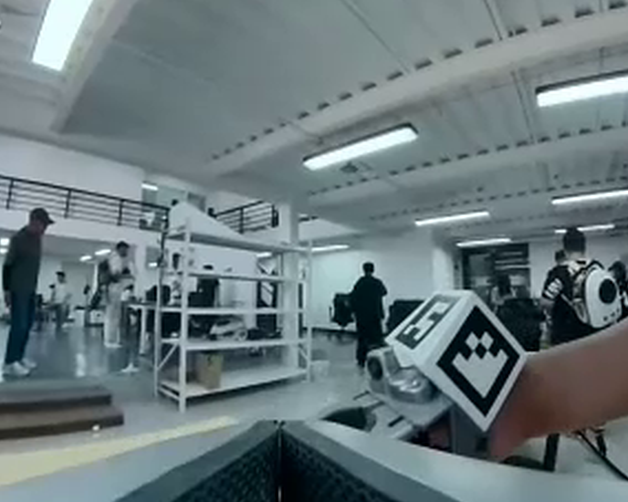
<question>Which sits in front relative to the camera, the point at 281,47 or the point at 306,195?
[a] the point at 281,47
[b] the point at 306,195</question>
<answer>[a]</answer>
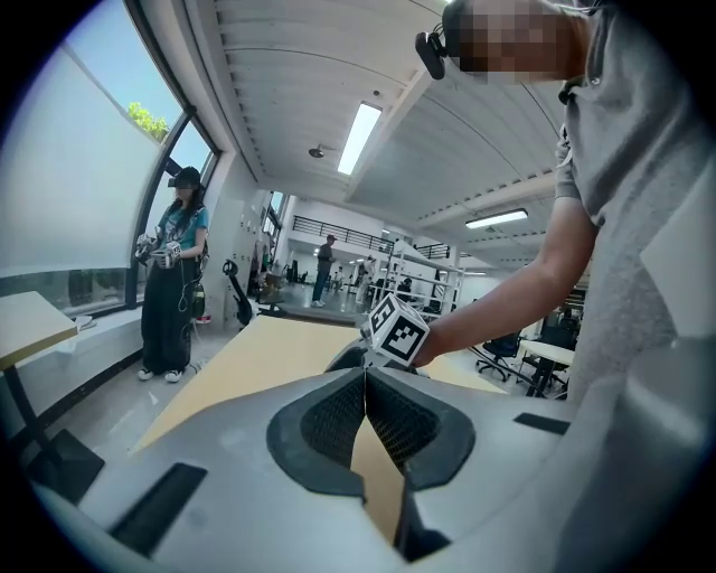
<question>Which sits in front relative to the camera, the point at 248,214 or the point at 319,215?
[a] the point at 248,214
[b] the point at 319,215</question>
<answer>[a]</answer>
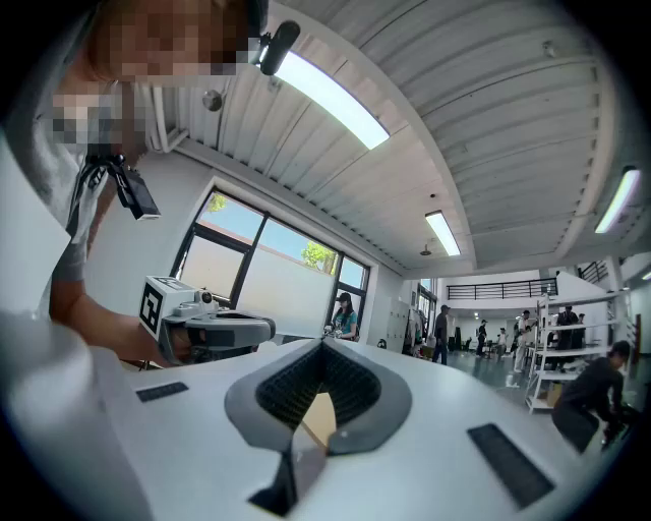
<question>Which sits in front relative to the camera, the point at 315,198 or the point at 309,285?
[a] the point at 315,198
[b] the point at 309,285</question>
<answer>[a]</answer>
